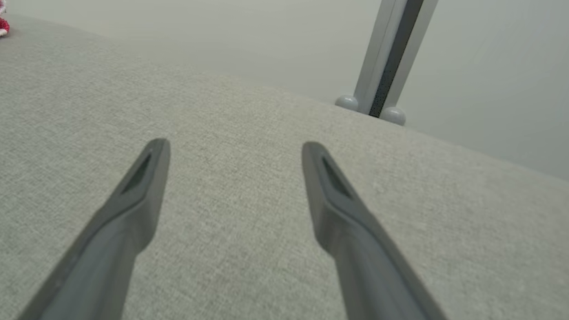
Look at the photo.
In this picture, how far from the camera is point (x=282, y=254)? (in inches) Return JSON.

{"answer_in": 6.3}

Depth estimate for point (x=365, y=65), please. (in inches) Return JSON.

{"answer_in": 22.0}

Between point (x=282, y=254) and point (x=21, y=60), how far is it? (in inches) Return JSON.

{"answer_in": 12.0}

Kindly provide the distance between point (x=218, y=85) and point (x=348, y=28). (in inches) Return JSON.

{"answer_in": 12.5}

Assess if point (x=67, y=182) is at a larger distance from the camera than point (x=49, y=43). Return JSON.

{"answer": false}

